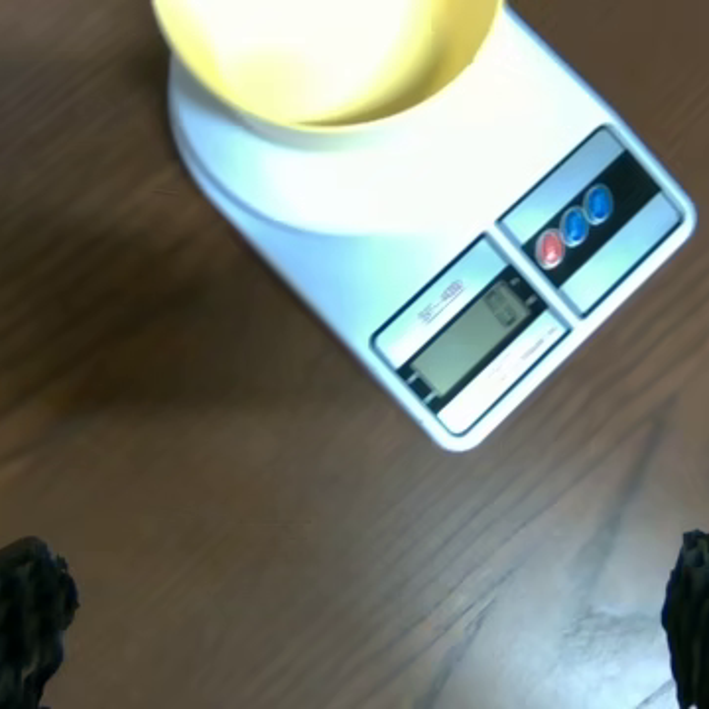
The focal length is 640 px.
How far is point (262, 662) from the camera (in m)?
0.26
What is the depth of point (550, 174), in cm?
27.0
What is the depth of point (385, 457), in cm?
27.3
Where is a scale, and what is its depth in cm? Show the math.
Pixel: (461, 233)
Endpoints: (290, 286), (546, 47)
Apparent size = √((546 − 290)² + (286 − 47)²) = 350 px
Actual size ≈ 15.3 cm
Distance from the camera = focal length × actual size ÷ apparent size = 640 × 15.3 ÷ 350 = 28.0 cm
